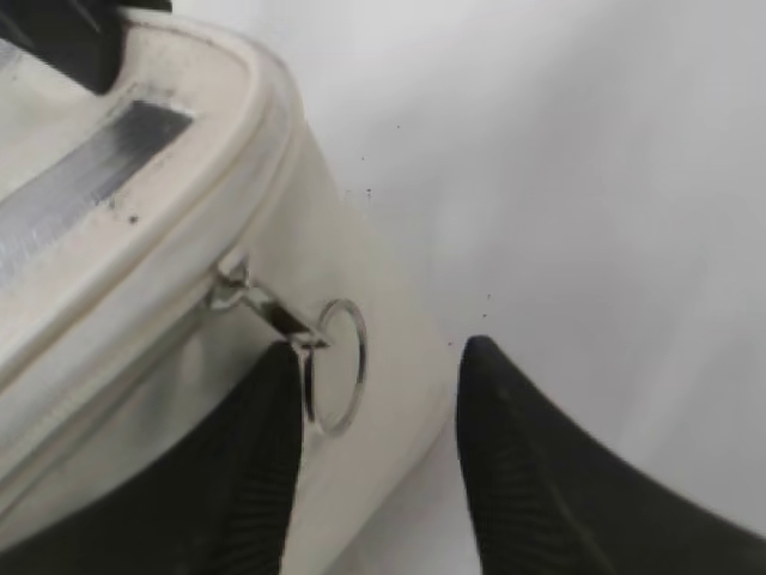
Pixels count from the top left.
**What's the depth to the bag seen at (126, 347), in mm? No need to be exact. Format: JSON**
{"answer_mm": 90}

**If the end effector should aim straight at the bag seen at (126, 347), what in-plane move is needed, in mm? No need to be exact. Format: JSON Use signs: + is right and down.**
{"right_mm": -39, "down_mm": -25}

